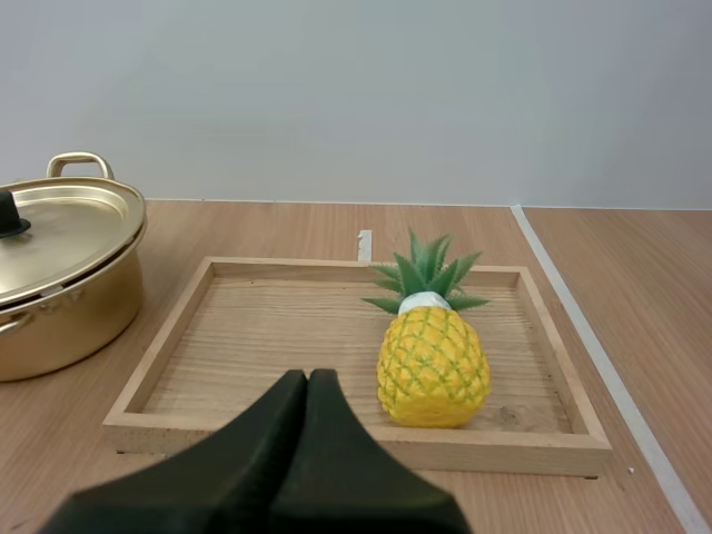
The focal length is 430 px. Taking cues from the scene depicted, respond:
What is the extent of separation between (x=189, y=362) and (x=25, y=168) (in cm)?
36.8

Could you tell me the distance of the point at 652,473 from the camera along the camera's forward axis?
22.6 cm

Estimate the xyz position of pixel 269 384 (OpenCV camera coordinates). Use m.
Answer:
(-0.054, 0.069, 0.263)

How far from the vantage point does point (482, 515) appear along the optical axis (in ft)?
0.681

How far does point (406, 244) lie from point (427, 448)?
8.98 inches

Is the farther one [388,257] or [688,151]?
[688,151]

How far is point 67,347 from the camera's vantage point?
0.893 ft

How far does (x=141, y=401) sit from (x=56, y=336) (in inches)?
2.84

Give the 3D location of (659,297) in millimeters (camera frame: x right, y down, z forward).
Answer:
(243, 21, 346)

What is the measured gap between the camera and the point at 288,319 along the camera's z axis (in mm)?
311

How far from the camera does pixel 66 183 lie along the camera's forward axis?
0.343m

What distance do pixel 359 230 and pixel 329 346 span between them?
17.1cm

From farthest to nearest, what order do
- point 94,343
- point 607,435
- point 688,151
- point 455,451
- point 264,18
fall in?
1. point 688,151
2. point 264,18
3. point 94,343
4. point 607,435
5. point 455,451

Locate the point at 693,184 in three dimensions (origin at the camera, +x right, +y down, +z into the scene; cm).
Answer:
(35.4, -9.3, 45.2)

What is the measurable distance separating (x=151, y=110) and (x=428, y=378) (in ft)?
1.282

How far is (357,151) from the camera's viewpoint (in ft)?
1.462

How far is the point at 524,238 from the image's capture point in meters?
0.421

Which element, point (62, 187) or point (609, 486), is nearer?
point (609, 486)

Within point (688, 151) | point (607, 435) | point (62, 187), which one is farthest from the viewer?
point (688, 151)

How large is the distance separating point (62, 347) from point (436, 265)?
24.1 cm

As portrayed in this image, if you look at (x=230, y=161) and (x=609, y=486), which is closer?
(x=609, y=486)

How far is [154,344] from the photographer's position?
0.270 metres

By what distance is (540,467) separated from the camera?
222 millimetres
